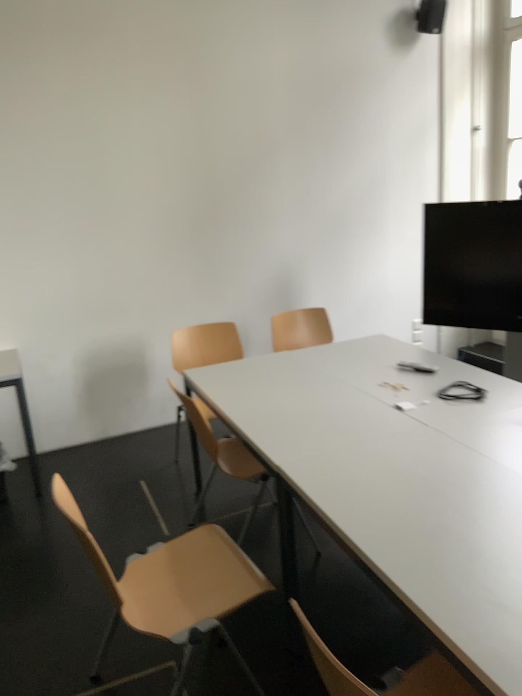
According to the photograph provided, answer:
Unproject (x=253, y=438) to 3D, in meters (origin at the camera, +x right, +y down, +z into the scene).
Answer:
(-0.03, 0.35, 2.12)

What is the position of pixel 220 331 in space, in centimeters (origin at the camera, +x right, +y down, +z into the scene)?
(-24, -5, 351)

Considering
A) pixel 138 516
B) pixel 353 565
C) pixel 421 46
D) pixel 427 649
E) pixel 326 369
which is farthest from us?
pixel 421 46

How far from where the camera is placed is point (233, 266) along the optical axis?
4168 mm

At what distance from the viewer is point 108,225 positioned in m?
3.75

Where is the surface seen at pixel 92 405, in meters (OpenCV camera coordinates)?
(-1.13, 0.44, 3.96)

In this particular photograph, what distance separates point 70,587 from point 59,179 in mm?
2337

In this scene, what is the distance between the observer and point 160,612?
66.9 inches

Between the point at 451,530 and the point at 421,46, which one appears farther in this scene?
the point at 421,46

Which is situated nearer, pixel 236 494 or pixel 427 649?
pixel 427 649

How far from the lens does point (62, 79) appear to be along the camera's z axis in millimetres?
3463

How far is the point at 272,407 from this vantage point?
7.84 ft

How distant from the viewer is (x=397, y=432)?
6.81ft

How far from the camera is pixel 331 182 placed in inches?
171

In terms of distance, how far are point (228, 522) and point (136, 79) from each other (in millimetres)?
2696

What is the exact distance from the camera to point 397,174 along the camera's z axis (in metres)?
4.56

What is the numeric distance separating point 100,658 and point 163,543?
501mm

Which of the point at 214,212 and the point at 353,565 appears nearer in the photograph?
the point at 353,565

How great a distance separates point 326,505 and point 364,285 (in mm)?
3218

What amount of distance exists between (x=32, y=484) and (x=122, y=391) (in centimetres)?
85

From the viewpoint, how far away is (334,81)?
4.18m

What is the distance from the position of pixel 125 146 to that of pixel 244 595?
2900mm

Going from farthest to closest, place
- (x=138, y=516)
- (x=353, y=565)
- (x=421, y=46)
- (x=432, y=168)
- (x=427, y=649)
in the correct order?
(x=432, y=168) → (x=421, y=46) → (x=138, y=516) → (x=353, y=565) → (x=427, y=649)
